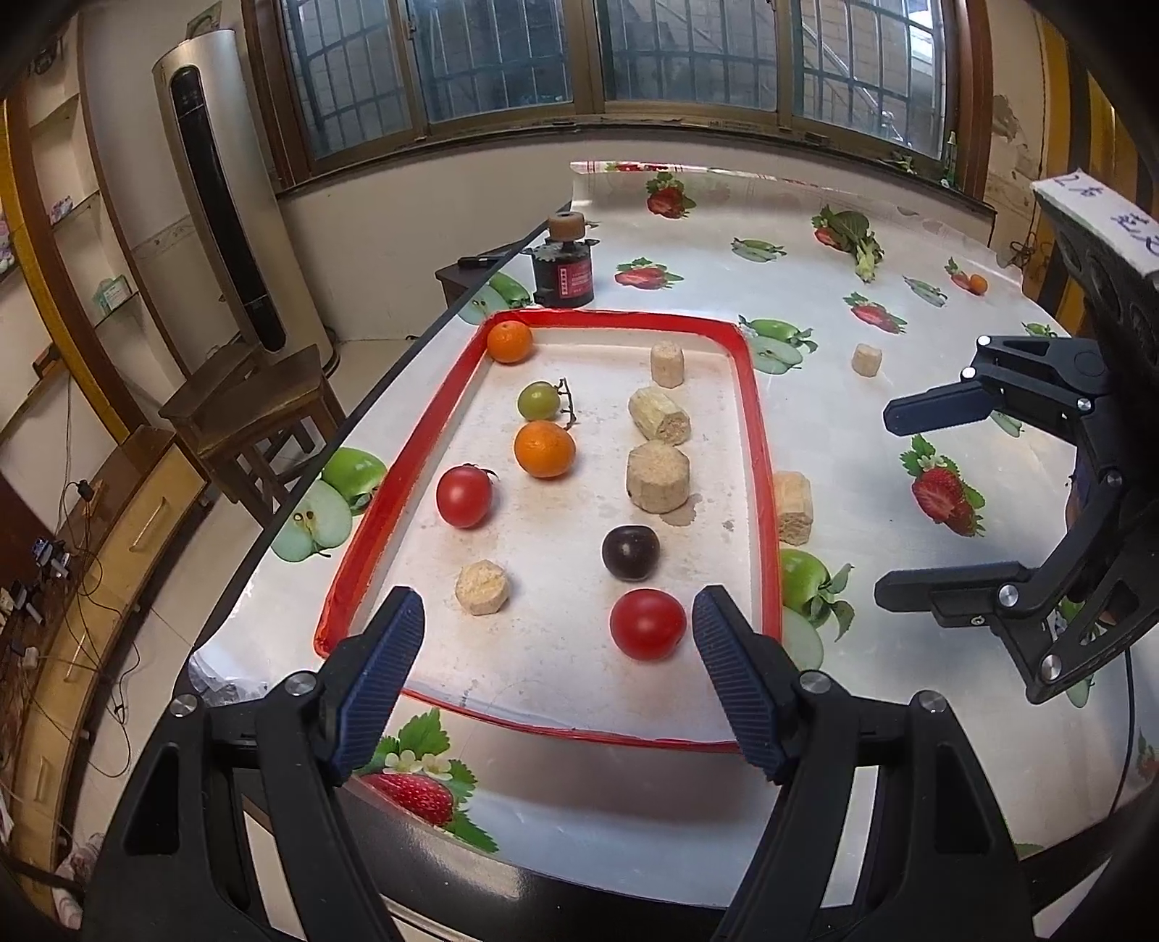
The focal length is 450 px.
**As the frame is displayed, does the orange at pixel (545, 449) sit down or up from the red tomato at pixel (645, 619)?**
Up.

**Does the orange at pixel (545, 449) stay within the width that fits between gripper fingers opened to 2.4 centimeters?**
No.

